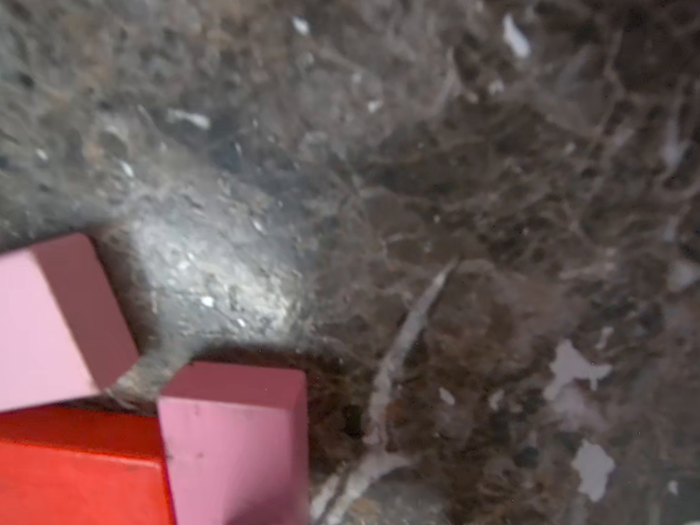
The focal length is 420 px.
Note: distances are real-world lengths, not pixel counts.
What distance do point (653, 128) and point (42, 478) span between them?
0.142 metres

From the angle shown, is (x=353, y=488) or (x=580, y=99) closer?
(x=580, y=99)

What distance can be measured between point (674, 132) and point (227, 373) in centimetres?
9.2

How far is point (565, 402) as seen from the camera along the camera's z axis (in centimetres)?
8.7

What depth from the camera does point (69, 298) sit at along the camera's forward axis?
0.081m

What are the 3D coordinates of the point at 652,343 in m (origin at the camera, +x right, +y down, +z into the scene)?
(0.059, 0.015, 0.082)

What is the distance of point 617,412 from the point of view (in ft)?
0.283

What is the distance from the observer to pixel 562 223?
7.9 cm

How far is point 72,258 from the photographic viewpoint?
84mm

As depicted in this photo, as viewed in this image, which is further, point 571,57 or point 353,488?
point 353,488

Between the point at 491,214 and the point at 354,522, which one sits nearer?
the point at 491,214

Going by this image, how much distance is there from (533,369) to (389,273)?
3.6cm

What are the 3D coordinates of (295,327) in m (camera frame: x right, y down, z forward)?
(-0.012, 0.014, 0.090)

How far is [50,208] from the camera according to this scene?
0.090 m

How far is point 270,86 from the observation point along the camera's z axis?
3.09 inches

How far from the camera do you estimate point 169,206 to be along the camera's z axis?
86 millimetres

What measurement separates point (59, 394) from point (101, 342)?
0.013 meters
